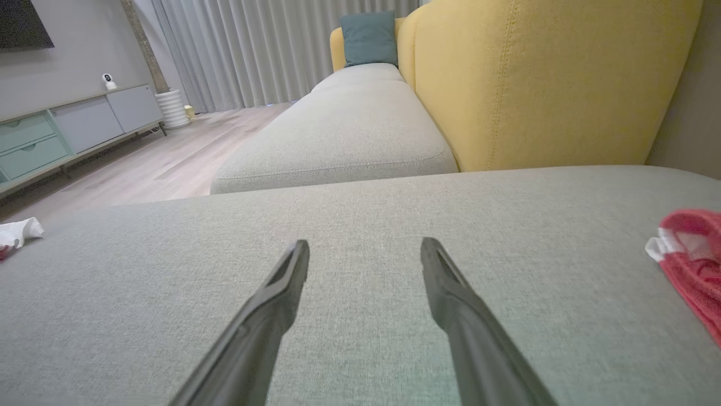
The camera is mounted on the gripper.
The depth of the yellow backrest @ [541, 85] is 41.0 centimeters.
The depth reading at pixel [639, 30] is 35.7 centimeters.
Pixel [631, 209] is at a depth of 26.3 centimeters.
